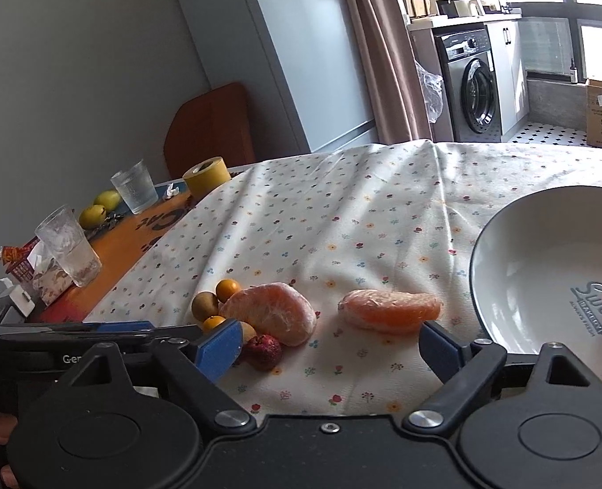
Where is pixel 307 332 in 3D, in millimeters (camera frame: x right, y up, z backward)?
(4, -64, -234)

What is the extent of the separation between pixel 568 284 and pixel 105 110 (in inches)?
56.05

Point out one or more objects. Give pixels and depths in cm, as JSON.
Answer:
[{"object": "yellow tape roll", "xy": [206, 177], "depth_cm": 54.8}, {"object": "white bowl", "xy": [542, 236], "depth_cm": 20.6}]

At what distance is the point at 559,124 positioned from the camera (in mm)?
1837

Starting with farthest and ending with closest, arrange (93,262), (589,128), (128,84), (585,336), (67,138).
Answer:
1. (589,128)
2. (128,84)
3. (67,138)
4. (93,262)
5. (585,336)

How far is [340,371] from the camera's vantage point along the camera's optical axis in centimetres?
20.5

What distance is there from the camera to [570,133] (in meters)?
1.693

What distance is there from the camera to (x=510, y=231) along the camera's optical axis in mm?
208

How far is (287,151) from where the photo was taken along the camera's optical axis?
1.110 metres

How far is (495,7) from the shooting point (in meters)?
1.594

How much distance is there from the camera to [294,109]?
0.971m

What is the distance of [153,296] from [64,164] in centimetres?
106.7

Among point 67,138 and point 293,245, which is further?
point 67,138

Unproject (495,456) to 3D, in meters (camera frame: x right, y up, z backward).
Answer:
(0.032, -0.036, -0.040)

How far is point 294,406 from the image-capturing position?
19.3 cm

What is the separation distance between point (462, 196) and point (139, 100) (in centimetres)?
128.5

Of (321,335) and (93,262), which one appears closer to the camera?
(321,335)

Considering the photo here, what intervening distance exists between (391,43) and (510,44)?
4.617ft
